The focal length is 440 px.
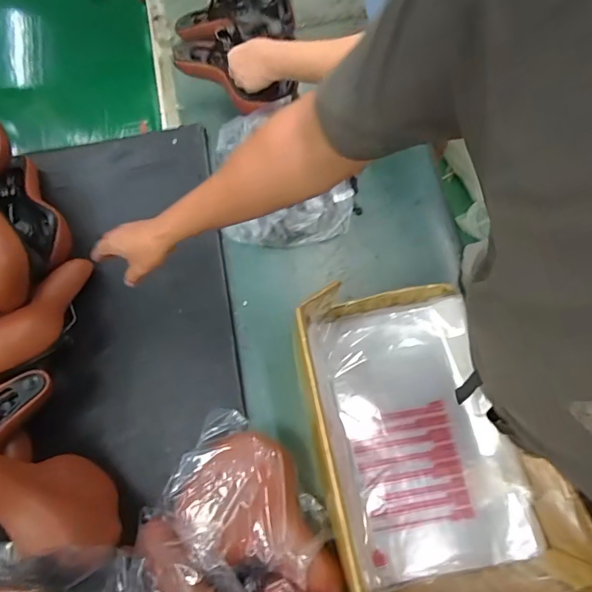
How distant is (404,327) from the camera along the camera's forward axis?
29.30 inches

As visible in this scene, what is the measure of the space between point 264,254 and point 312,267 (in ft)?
0.303

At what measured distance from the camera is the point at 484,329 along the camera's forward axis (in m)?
0.422

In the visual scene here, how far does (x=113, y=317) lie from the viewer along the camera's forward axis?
783 mm

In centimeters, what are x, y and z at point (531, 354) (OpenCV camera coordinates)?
(17.6, 4.4, 33.6)

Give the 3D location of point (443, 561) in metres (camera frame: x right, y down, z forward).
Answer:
(0.209, 0.378, 0.621)

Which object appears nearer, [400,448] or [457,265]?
[400,448]

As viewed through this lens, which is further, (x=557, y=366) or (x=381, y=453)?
(x=381, y=453)

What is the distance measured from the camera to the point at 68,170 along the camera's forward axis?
882 millimetres

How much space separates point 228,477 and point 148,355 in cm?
27.7

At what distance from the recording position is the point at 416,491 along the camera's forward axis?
2.192 ft

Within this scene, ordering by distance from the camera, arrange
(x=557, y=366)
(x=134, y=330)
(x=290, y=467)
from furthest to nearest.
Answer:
1. (x=134, y=330)
2. (x=290, y=467)
3. (x=557, y=366)

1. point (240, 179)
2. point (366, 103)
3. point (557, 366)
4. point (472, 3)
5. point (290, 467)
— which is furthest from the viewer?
point (290, 467)

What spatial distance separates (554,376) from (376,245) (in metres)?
0.551

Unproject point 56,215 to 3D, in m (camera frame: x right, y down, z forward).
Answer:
(-0.428, -0.143, 0.783)

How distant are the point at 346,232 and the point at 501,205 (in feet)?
1.750

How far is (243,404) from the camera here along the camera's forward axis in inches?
29.86

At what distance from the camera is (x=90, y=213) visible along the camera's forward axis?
84.2 cm

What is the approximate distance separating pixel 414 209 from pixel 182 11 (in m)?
0.714

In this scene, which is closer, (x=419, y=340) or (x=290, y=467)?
(x=290, y=467)

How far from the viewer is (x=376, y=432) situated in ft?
2.280

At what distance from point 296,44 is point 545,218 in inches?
24.56

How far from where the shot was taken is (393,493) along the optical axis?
2.191 feet
